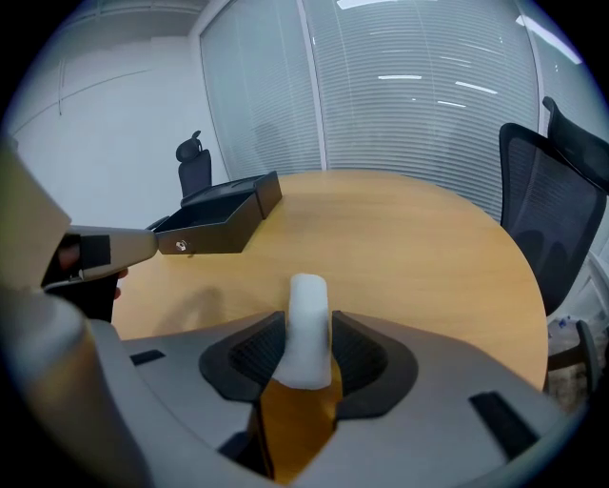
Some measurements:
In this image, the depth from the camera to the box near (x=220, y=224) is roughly 18.0 centimetres.
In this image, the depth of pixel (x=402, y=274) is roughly 14.5 centimetres.
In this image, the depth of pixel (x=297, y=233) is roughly 24.0 centimetres.
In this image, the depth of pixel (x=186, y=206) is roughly 29.7 centimetres.
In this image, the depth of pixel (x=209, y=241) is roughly 20.4 centimetres.
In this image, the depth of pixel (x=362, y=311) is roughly 12.1 centimetres.
